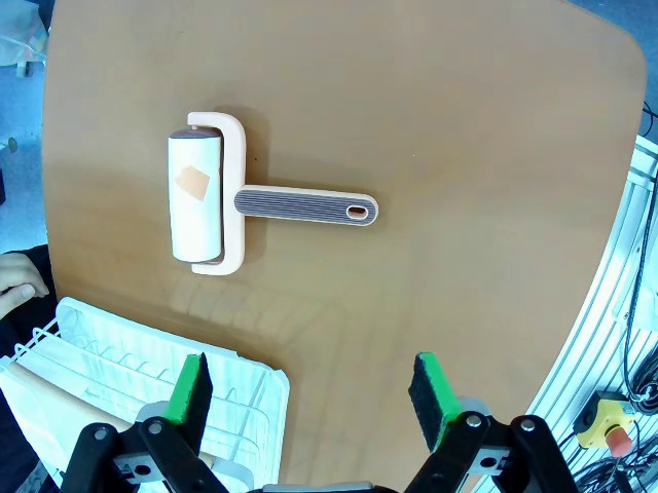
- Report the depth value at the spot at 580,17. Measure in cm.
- The range from the camera to the spot at 580,17 is 21.7 cm.
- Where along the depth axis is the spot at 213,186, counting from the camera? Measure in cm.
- Looking through the camera, the spot at 213,186 is about 28.5 cm away.
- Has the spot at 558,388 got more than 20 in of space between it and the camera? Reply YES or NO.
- NO.
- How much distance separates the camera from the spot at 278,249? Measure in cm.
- In this image, the depth of the spot at 278,249 is roughly 33.9 cm.
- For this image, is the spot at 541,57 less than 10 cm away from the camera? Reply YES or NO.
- NO.
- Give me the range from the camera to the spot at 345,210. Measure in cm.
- In this image, the depth of the spot at 345,210 is roughly 29.0 cm.
